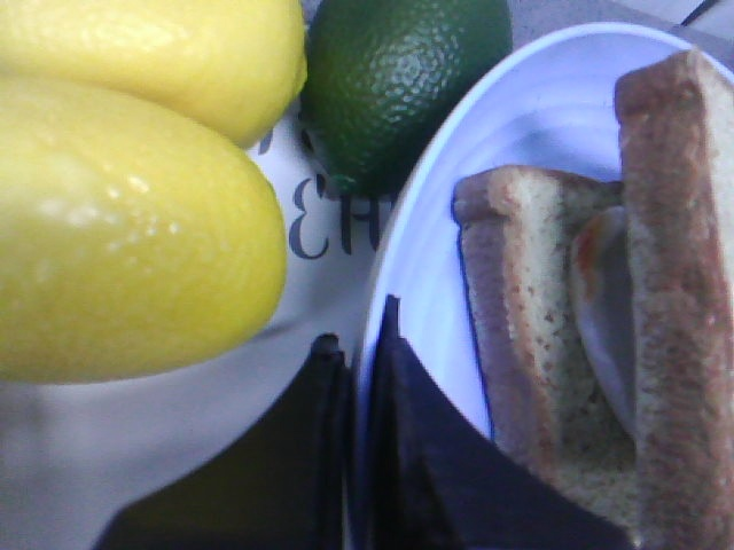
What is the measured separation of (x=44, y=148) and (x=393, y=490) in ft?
0.243

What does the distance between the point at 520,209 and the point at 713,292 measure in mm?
51

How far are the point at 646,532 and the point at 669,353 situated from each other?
0.130ft

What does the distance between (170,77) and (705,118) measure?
117mm

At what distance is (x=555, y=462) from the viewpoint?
0.489 ft

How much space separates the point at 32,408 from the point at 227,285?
5.7cm

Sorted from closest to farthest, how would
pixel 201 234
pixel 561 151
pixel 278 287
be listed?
pixel 201 234 < pixel 278 287 < pixel 561 151

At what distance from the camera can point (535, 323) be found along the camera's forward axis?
152mm

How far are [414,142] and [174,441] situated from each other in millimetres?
103

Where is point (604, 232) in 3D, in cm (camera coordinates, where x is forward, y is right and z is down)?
(15.0, 6.3, -0.5)

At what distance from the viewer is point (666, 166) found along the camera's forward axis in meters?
0.131

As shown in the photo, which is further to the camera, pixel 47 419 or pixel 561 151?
pixel 561 151

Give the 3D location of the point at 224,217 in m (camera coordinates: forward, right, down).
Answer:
(0.105, -0.027, -0.006)

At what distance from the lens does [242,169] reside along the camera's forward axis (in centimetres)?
11.3

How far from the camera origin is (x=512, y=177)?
154 mm

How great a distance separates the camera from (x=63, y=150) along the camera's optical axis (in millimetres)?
88

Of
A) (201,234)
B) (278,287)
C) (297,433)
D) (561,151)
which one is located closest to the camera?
(297,433)

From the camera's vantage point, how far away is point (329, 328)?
0.170 m

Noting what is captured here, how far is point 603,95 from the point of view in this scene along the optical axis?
0.604 ft

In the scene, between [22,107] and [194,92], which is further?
[194,92]

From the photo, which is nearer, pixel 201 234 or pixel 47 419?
pixel 201 234

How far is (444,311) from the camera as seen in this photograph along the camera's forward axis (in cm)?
16.2

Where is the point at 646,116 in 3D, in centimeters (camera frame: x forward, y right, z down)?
(13.6, 6.7, -3.2)
